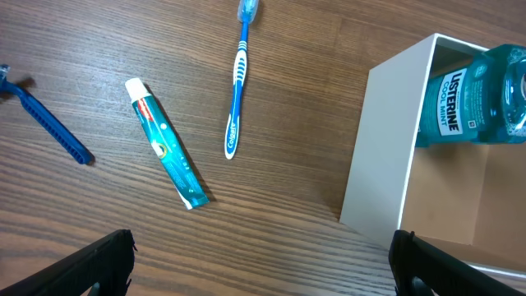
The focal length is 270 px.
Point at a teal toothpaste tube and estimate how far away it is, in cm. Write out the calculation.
Location: (156, 126)
Endpoints: (132, 79), (197, 207)
Apparent size = sqrt((197 - 132)^2 + (207 - 79)^2) = 144 px
Physical size: about 14.3 cm
Depth = focal length * physical size / apparent size = 270 * 14.3 / 144 = 26.8 cm
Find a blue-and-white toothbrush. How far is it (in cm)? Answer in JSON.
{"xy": [242, 67], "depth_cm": 28.3}
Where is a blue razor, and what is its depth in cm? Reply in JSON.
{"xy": [31, 105], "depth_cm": 25.8}
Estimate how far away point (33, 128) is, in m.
0.264
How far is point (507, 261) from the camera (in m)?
0.281
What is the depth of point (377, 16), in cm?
32.3
